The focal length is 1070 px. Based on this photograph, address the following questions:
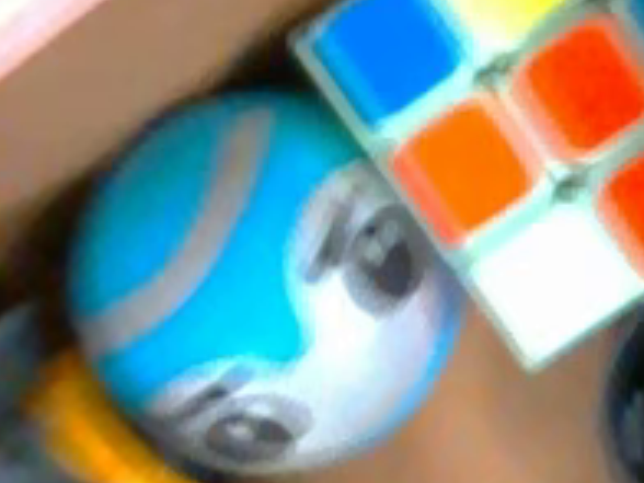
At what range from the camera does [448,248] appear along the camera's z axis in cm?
15.8

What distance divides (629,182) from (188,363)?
0.233 feet

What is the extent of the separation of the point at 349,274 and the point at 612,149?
0.144ft

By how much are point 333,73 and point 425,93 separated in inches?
0.53

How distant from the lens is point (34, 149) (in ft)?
0.53

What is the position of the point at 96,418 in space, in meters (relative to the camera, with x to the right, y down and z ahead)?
(-0.036, 0.030, 0.189)

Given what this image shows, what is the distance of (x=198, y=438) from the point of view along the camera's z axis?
0.18 meters

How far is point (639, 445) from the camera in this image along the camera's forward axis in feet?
0.61

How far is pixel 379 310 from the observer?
0.17 m

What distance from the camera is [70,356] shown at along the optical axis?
19.8 cm

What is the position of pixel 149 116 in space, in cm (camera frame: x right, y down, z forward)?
(-2.5, -1.9, 18.0)

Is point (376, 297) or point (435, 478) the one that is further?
point (435, 478)

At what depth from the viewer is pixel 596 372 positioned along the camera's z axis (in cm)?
20.9

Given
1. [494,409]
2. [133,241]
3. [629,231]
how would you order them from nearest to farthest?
[629,231]
[133,241]
[494,409]

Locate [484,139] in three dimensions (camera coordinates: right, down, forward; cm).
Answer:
(2.4, -1.5, 15.5)

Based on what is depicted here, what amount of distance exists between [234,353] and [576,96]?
6.3 cm

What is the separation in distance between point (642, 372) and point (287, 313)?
6.6 centimetres

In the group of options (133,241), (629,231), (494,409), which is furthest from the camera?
(494,409)

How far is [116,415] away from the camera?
0.19m

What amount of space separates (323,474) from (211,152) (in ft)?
0.27

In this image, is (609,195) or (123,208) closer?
(609,195)

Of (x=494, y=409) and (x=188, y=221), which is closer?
(x=188, y=221)

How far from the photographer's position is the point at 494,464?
0.22 meters
